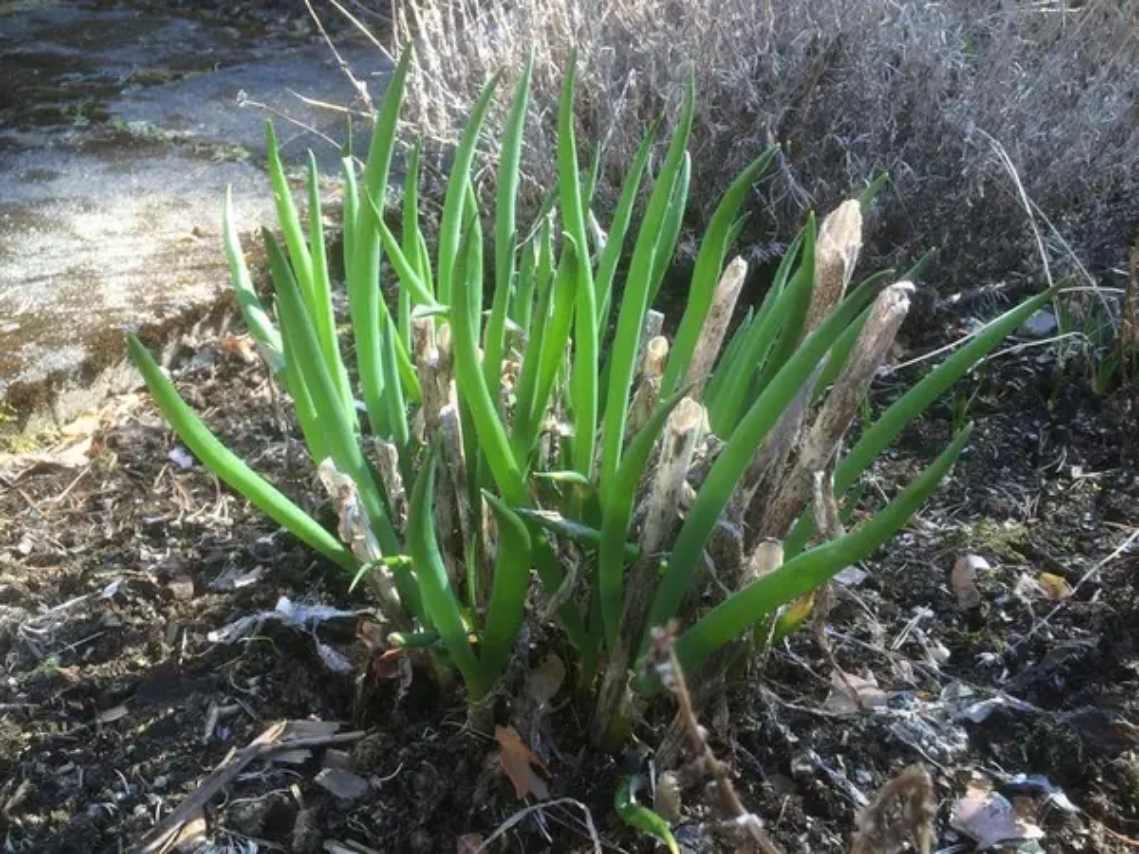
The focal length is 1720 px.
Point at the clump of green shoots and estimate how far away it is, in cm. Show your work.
Position in the image: (578, 410)
Edges: (130, 342), (934, 479)
Span in pixels = sqrt((934 - 130)^2 + (479 - 342)^2) = 816 px
True span ≈ 34.0 cm
Distance from the camera = focal length * true span / span in pixels = 1720 * 34.0 / 816 = 71.7 cm
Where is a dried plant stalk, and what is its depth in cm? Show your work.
Position in the image: (838, 408)
Edges: (767, 536), (906, 281)
Span in pixels = sqrt((906 - 767)^2 + (536 - 281)^2) = 290 px
True span ≈ 11.7 cm
Distance from the camera = focal length * true span / span in pixels = 1720 * 11.7 / 290 = 69.4 cm
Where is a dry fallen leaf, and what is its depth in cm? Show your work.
Position in the image: (521, 763)
Edges: (498, 727), (541, 799)
Span in pixels = sqrt((541 - 498)^2 + (799 - 727)^2) = 84 px
True span ≈ 3.6 cm
Distance from the camera = focal length * true span / span in pixels = 1720 * 3.6 / 84 = 73.7 cm
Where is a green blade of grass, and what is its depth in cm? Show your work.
Position in the image: (585, 285)
Edges: (570, 57), (589, 471)
Span in pixels = sqrt((589 - 570)^2 + (471 - 57)^2) = 414 px
True span ≈ 16.9 cm
Distance from the camera = focal length * true span / span in pixels = 1720 * 16.9 / 414 = 70.2 cm
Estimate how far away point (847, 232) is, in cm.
71.7
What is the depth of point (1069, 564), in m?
0.921
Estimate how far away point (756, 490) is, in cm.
73.2
